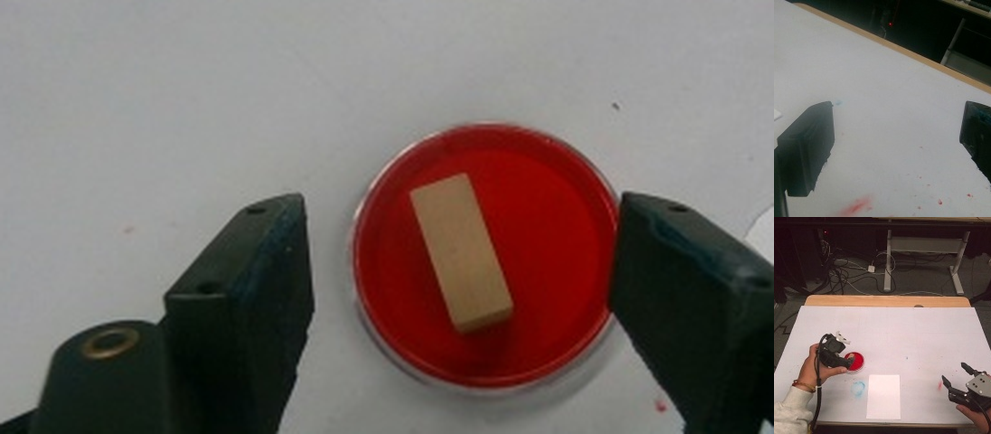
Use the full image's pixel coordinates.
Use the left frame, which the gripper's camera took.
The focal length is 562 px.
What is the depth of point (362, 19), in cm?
19.3
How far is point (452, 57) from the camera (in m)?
0.187
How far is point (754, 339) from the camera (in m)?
0.076
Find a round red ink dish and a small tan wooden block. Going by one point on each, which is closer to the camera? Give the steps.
Round red ink dish: pixel (545, 221), depth: about 15.8 cm
Small tan wooden block: pixel (462, 254), depth: about 13.4 cm
Depths: 13.4 < 15.8
Closer: small tan wooden block
